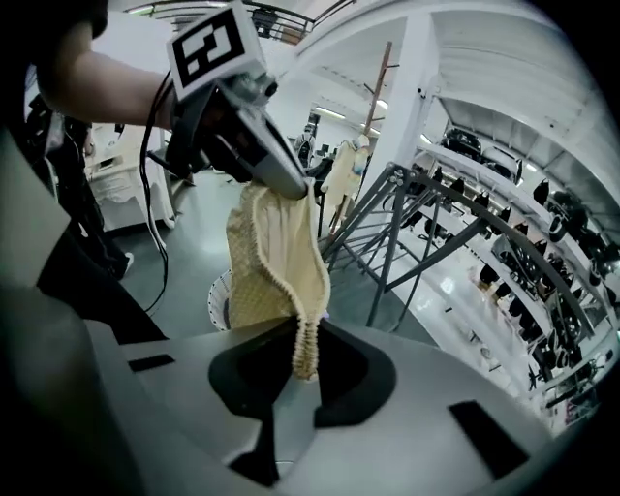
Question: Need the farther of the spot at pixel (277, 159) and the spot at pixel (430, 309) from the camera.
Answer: the spot at pixel (430, 309)

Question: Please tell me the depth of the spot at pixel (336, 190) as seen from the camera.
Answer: 99.2 cm

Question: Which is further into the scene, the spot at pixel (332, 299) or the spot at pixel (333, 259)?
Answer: the spot at pixel (332, 299)

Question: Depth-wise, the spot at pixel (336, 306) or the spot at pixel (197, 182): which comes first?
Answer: the spot at pixel (336, 306)

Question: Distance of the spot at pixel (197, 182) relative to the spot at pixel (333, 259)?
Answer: 320.4 cm

